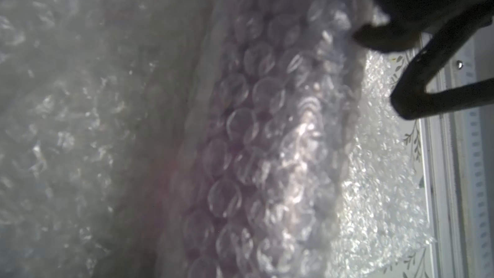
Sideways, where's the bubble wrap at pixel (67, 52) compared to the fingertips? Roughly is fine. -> I'd say 7 centimeters left.
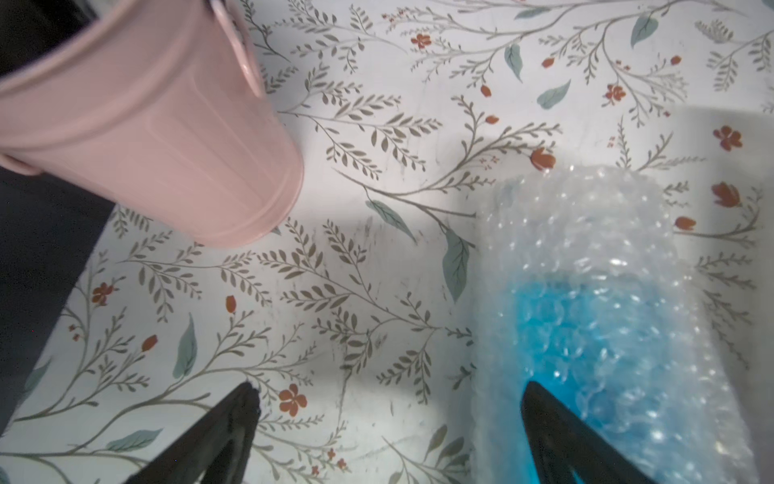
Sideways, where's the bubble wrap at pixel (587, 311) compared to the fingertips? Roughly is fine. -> I'd say 7 centimeters right.
